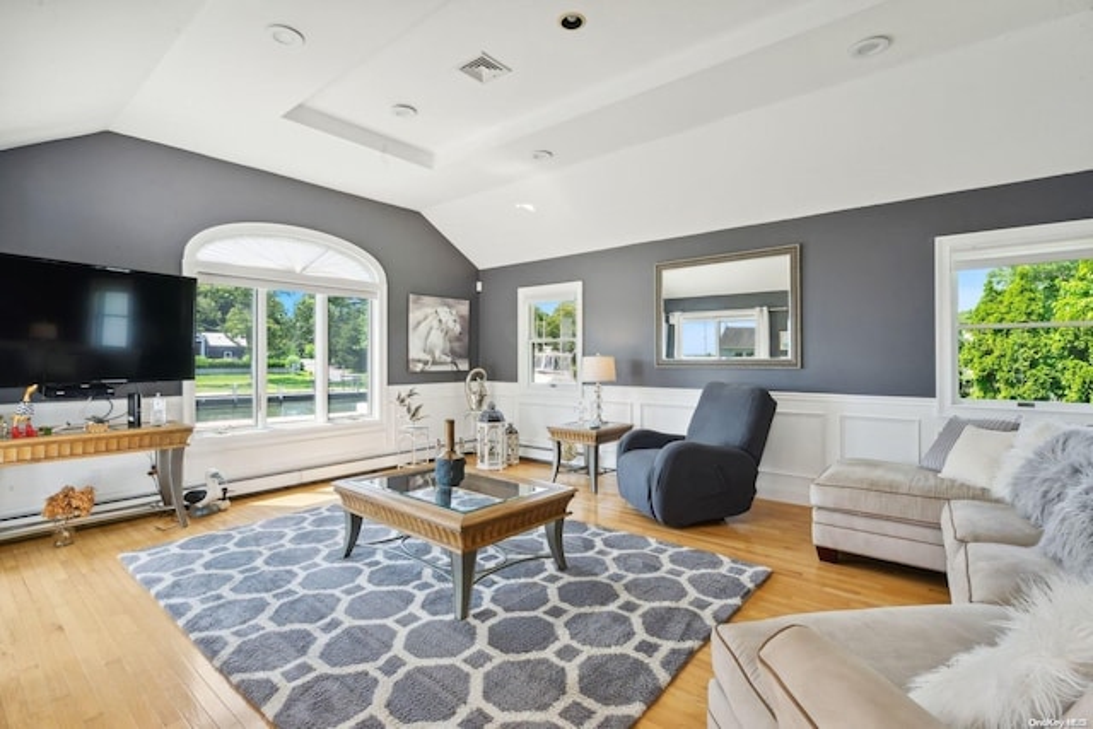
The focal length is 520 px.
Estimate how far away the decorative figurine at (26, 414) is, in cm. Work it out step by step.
Edge pixels: (27, 386), (25, 437)
Physical size ≈ 31.7 cm
Size in the image = √((27 − 25)² + (437 − 386)²) = 51 px
Distance = focal length × physical size ÷ size in the image = 520 × 31.7 ÷ 51 = 323.2 cm
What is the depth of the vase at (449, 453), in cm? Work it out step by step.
Edge pixels: (451, 419), (448, 487)
Physical size ≈ 38.5 cm
Size in the image = √((451 − 448)² + (487 − 419)²) = 68 px
Distance = focal length × physical size ÷ size in the image = 520 × 38.5 ÷ 68 = 294.4 cm
